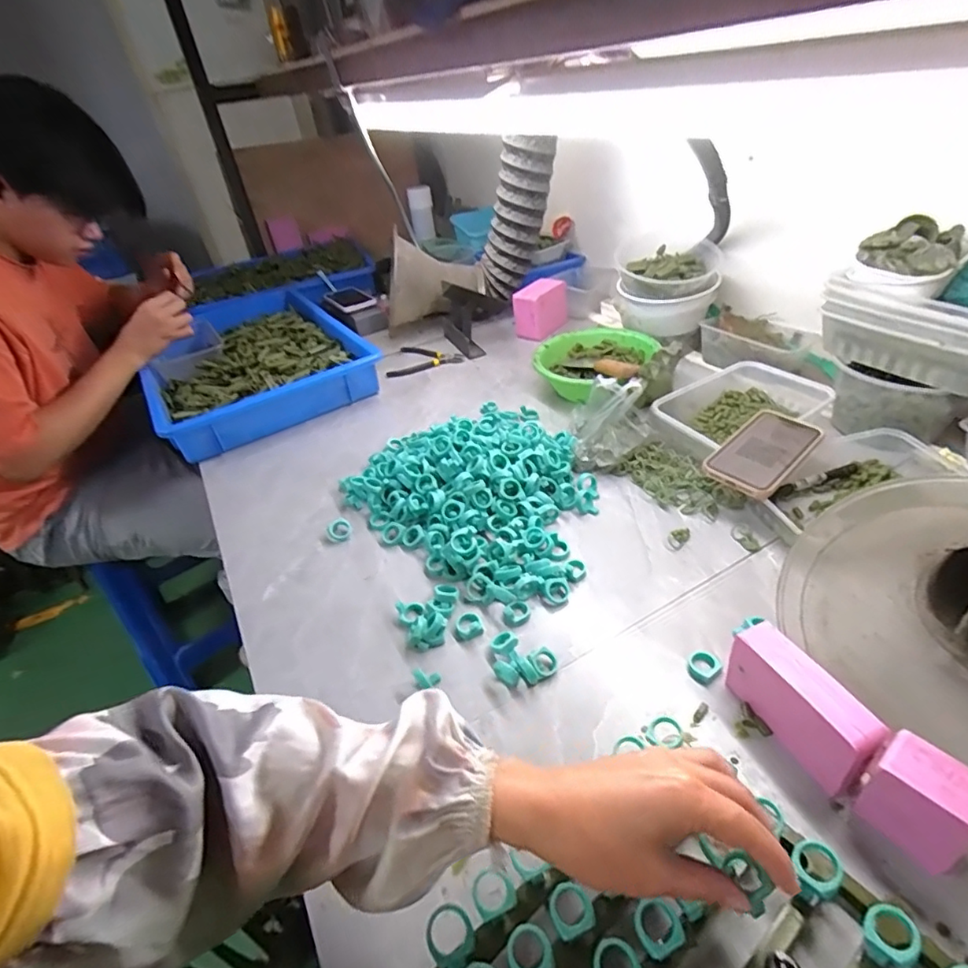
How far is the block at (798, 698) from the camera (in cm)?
41.4
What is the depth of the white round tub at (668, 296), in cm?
94.4
